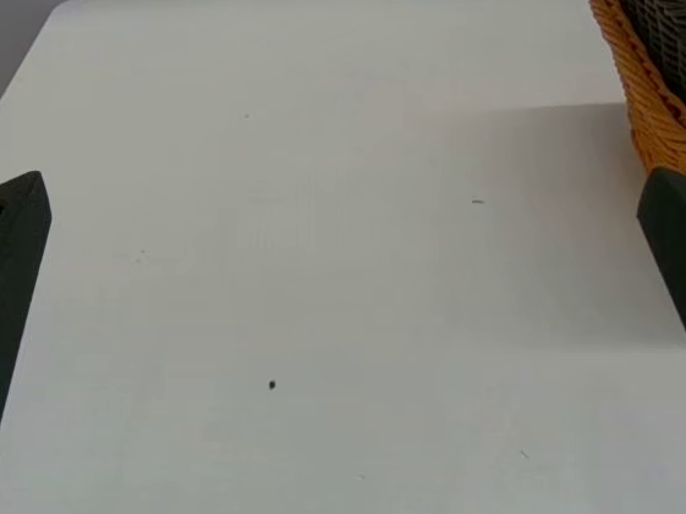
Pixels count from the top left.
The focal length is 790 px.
Q1. How much farther off is point <572, 150> than point <434, 459>?
A: 15.6 centimetres
B: 8.9 centimetres
C: 5.1 centimetres
A1. A

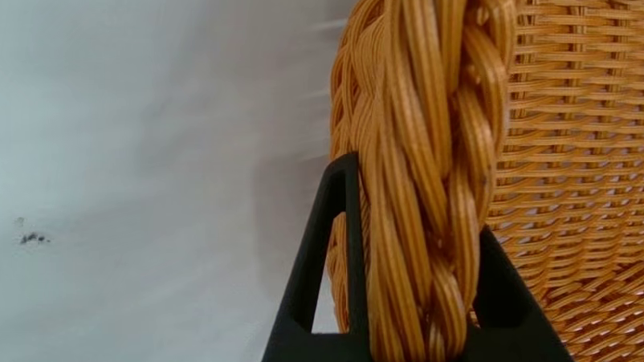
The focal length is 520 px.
Q2. How much farther off is point <293, 163> than point <400, 186>?
A: 4.9 centimetres
B: 2.4 centimetres
C: 10.2 centimetres
A2. C

